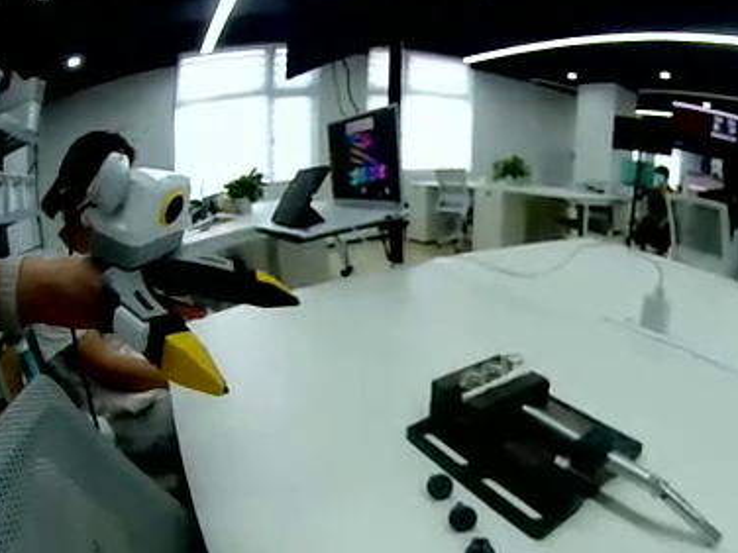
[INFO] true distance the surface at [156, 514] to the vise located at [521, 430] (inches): 11
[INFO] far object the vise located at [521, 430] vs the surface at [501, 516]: vise located at [521, 430]
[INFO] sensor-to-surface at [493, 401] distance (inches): 11
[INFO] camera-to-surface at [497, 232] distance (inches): 163
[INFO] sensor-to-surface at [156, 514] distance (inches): 9
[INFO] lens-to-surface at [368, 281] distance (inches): 31
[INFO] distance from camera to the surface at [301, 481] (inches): 11
